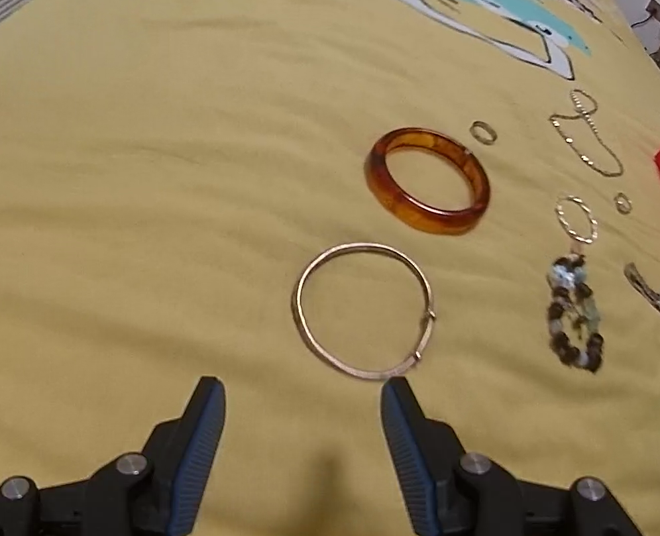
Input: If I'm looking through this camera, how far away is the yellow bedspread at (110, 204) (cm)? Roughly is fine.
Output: 19 cm
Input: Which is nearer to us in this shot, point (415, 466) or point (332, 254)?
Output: Point (415, 466)
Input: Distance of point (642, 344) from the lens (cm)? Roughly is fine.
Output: 21 cm
